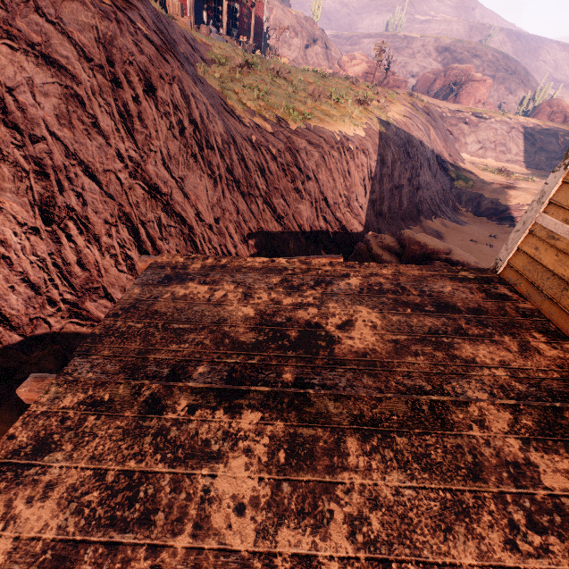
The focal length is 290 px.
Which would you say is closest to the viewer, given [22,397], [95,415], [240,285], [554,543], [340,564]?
[340,564]

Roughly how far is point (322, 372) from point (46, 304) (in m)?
7.24

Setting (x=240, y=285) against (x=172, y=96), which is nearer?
(x=240, y=285)

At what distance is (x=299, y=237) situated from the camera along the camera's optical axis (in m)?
11.5

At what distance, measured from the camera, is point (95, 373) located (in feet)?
7.18

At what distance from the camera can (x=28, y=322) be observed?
6390 millimetres

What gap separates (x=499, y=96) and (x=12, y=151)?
80.1m

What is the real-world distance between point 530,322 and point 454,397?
148 cm

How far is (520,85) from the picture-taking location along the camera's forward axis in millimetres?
59588

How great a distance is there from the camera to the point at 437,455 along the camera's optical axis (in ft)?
5.87

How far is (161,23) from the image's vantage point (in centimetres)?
1183

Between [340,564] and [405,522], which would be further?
[405,522]

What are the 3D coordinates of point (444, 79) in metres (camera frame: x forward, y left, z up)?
(46.31, -25.90, 33.14)

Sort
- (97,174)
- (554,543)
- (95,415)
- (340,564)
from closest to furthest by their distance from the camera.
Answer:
(340,564) < (554,543) < (95,415) < (97,174)

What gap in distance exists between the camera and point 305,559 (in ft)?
4.47

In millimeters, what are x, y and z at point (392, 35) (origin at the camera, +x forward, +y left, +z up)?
(64584, -24423, 56341)

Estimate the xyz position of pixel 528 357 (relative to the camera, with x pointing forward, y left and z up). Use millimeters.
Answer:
(2477, -2109, -634)

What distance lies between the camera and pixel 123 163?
7.63 meters

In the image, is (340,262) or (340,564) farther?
(340,262)

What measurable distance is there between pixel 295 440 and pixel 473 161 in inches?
1646

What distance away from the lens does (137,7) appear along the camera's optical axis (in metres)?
8.54

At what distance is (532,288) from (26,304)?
919 cm

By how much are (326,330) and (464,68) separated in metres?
61.2
